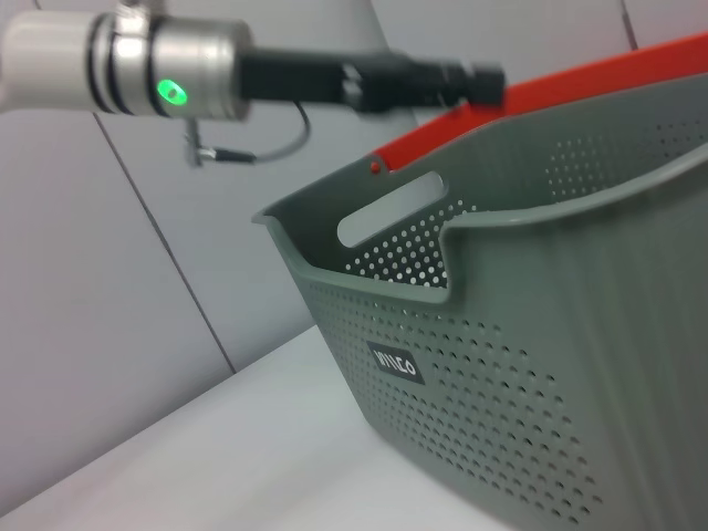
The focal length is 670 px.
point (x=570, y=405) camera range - 10.4 in.
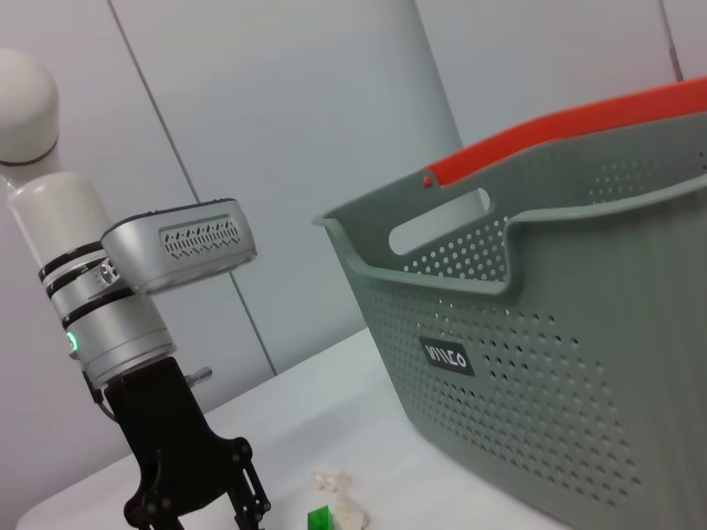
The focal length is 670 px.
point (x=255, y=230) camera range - 32.3 in.
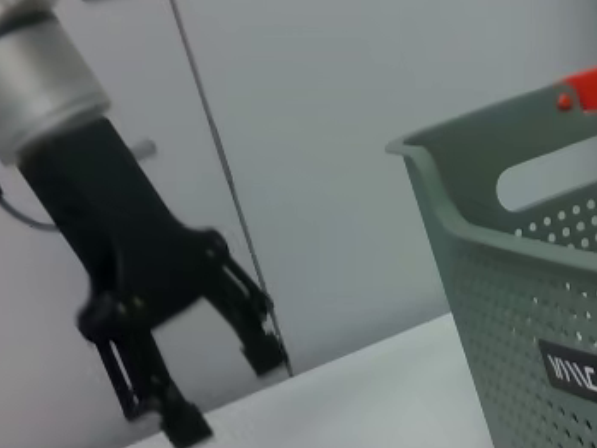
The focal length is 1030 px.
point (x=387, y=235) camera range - 34.1 in.
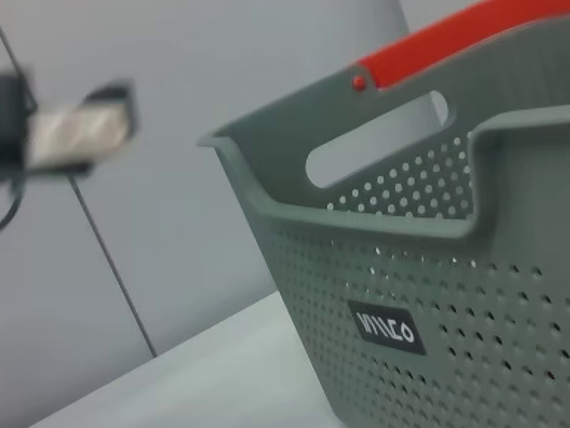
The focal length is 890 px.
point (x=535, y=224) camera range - 10.7 in.
